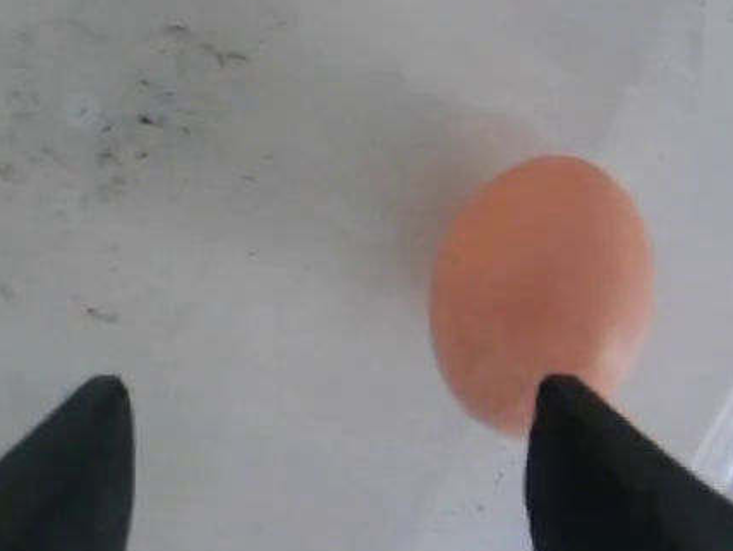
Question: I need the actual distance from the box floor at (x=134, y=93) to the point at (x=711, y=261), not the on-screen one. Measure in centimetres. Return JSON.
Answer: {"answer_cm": 14.0}

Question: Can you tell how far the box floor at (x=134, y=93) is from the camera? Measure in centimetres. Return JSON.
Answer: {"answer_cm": 18.0}

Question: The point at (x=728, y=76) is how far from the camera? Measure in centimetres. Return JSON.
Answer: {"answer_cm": 19.1}

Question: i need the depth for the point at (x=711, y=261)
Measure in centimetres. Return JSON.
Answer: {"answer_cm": 20.6}

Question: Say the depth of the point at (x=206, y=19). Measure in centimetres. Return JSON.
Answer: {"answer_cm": 17.7}

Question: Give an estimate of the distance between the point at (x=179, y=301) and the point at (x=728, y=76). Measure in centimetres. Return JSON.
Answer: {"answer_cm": 13.5}

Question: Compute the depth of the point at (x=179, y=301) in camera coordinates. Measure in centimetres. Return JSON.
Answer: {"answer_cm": 19.8}

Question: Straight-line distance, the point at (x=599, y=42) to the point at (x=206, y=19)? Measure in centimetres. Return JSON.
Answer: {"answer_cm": 8.6}

